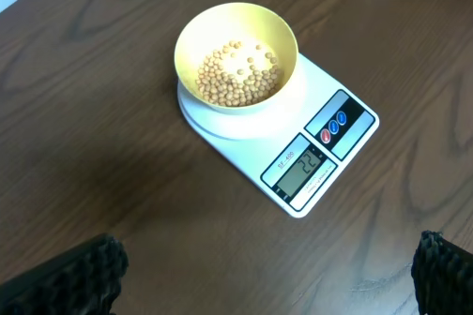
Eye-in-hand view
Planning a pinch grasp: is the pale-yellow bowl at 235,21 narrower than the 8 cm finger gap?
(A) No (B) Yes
A

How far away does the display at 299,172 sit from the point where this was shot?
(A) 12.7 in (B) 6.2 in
A

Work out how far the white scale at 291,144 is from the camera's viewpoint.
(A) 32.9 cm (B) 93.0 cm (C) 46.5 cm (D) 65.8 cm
A

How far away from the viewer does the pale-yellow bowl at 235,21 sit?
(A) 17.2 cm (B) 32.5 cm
B

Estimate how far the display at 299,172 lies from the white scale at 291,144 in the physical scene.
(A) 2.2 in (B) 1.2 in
B

